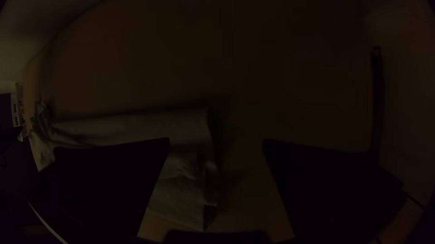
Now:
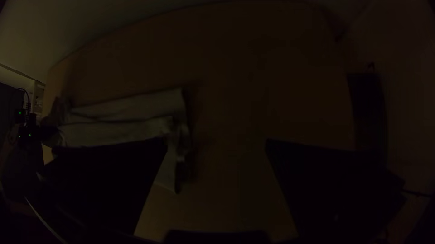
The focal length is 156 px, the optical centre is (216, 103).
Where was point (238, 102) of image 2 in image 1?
[240, 130]
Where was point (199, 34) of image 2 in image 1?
[178, 17]
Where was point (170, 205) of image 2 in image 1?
[165, 227]
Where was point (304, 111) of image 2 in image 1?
[324, 139]
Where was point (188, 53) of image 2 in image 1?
[163, 51]
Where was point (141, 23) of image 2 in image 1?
[100, 5]
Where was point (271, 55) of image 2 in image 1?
[291, 56]
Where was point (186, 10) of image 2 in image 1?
out of view
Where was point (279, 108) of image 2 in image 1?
[295, 137]
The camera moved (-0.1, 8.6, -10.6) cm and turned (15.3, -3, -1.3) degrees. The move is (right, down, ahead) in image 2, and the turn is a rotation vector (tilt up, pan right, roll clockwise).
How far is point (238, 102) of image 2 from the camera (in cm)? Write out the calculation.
Same point in image 1: (240, 130)
Lens distortion: small
Corrected for the turn = (240, 130) rotated by (-15.3, 3, 1.3) degrees = (250, 177)
Parallax in y = 177 - 102 = 75 px
Pixels from centre = 177 - 103 = 74 px
Depth = (focal length * move down - pixels from centre * move ahead) / parallax = (156 * 8.6 - 74 * (-10.6)) / 75 = (1341.6 - (-784.4)) / 75 = 2126 / 75 = 28.3 cm
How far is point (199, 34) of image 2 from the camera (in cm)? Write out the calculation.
Same point in image 1: (178, 17)
Lens distortion: too large to triangulate
Depth by eye: about 31.9 cm
